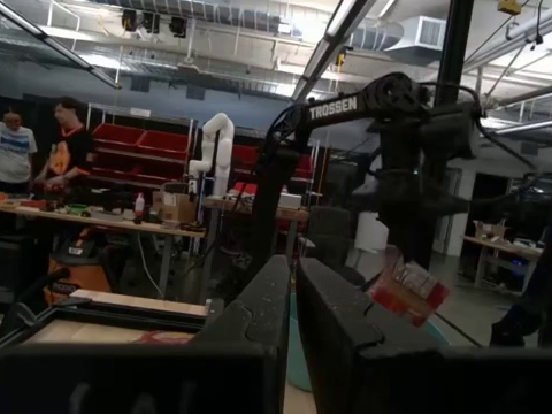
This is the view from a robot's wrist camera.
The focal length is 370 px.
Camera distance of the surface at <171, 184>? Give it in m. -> approx. 3.145 m
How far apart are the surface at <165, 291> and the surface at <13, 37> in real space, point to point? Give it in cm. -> approx. 382.7 cm
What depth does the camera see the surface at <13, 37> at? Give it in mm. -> approx. 4404 mm
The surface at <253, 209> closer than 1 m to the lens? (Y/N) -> Y
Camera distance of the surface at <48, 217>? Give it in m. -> approx. 2.701 m
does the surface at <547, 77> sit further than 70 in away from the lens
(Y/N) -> Y
